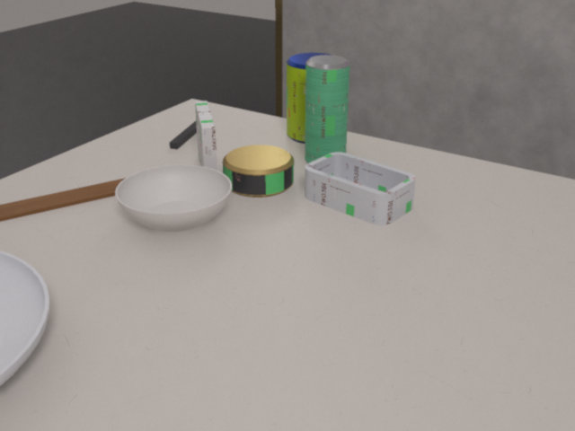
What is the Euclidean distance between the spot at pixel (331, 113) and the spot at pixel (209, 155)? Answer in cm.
15.8

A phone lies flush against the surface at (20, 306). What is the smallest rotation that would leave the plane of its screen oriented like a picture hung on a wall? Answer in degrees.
68

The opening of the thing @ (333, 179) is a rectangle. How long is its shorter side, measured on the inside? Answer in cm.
5.5

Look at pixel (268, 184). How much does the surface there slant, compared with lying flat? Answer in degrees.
90

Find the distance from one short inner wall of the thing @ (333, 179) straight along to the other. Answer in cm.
10.3

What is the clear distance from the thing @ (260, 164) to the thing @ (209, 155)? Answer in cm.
0.7

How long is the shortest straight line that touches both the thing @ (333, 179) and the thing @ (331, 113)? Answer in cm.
3.1

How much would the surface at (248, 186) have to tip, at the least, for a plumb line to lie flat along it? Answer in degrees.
0

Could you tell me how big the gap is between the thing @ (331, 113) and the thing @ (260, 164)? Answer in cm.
3.8

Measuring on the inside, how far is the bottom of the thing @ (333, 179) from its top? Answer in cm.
3.0

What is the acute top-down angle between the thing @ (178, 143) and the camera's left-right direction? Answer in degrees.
73

